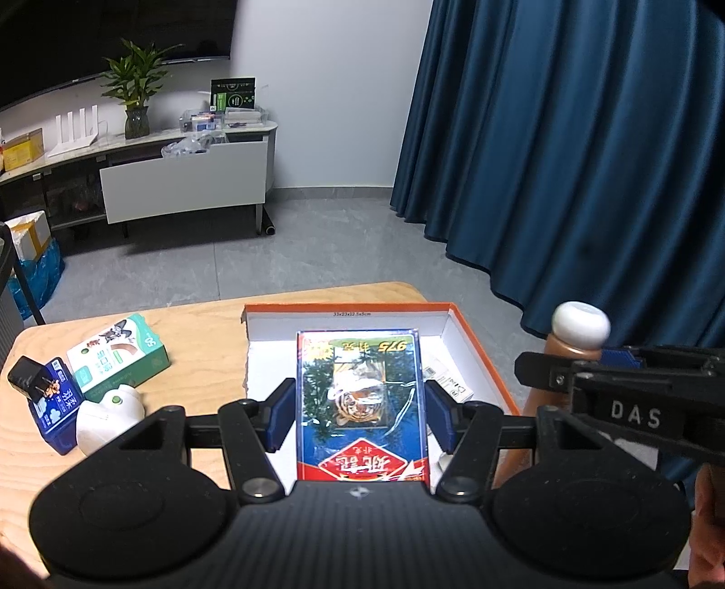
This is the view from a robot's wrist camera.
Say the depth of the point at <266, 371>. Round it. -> 32cm.
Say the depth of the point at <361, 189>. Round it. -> 183cm.
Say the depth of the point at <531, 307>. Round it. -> 108cm.
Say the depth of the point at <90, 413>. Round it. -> 18cm.
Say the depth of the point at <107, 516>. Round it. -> 4cm.
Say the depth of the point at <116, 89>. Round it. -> 81cm.
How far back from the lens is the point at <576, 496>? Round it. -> 5cm.
